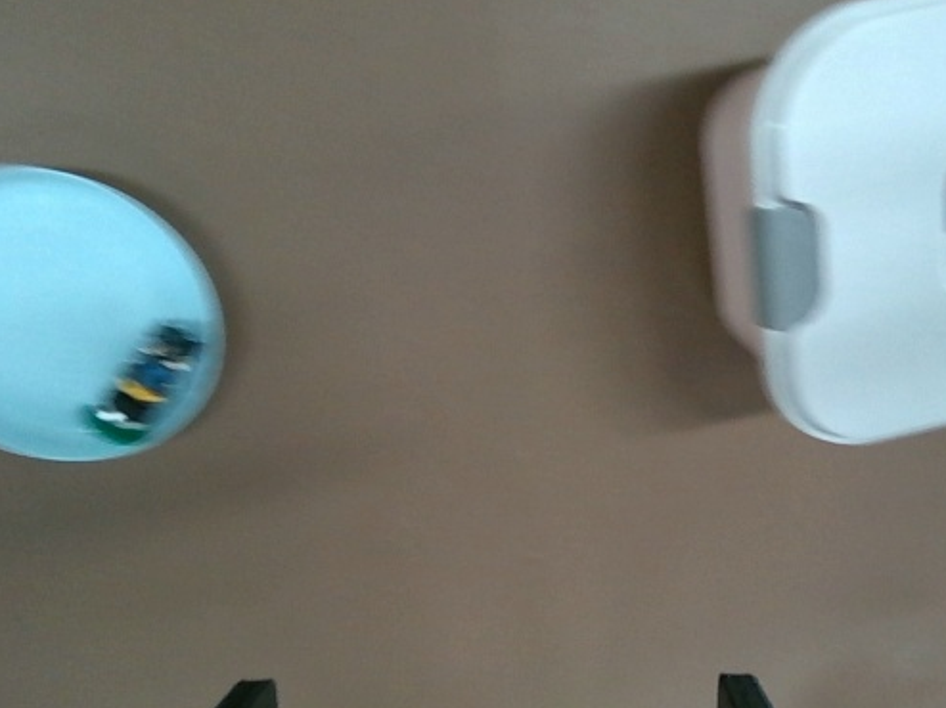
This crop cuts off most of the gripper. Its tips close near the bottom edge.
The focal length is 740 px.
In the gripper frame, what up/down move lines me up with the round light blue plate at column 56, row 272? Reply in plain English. You'd move 0.12 m up.
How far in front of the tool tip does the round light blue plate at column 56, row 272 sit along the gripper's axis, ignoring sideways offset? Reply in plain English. That'd be 0.31 m.
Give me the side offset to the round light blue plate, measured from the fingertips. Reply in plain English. 0.30 m left or so.
